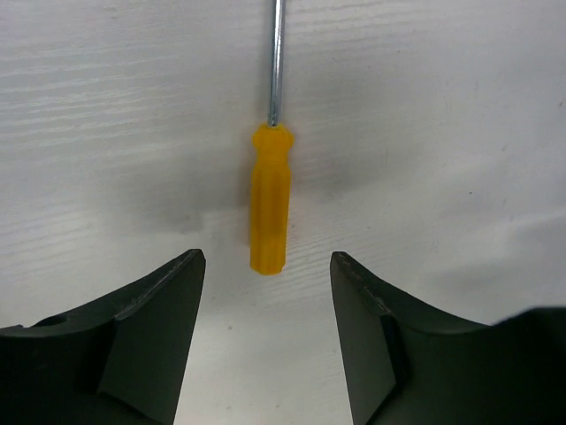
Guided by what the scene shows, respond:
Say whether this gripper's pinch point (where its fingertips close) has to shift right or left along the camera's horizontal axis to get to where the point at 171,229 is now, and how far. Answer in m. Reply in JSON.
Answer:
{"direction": "left", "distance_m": 0.045}

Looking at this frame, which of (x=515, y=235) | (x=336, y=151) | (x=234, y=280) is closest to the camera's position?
(x=336, y=151)

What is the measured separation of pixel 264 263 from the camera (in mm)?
164

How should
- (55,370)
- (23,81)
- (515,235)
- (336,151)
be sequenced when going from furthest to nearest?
(515,235) > (336,151) > (23,81) > (55,370)

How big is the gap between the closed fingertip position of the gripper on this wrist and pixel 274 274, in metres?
0.040

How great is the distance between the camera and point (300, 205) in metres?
0.171

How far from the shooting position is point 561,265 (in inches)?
9.76

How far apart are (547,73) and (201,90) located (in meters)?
0.169

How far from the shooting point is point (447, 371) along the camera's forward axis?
52 millimetres

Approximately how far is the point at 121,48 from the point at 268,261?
104 millimetres

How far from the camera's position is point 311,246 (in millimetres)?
184

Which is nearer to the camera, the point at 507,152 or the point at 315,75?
the point at 315,75

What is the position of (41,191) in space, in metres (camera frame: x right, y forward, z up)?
(-0.096, 0.138, 0.011)

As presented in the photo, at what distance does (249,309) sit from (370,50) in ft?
0.468

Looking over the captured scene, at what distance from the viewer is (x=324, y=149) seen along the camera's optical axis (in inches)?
6.28

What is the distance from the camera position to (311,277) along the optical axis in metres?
0.194

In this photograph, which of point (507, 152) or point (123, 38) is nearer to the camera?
point (123, 38)

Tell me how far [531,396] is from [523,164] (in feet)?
0.648

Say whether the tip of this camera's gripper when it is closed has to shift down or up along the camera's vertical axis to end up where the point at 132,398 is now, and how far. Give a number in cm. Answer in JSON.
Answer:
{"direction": "down", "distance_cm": 2.5}

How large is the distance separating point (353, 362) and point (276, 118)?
0.098 metres

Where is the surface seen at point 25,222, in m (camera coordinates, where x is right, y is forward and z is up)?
(-0.105, 0.142, -0.002)

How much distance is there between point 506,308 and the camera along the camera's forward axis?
0.842 feet

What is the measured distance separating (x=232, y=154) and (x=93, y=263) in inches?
3.21

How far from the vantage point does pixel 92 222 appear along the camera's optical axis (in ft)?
0.488

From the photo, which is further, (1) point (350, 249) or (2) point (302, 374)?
(2) point (302, 374)

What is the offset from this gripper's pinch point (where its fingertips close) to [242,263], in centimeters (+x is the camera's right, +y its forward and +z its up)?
(-1.3, 2.9, -0.6)

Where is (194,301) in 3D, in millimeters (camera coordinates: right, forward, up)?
(-34, 138, -33)
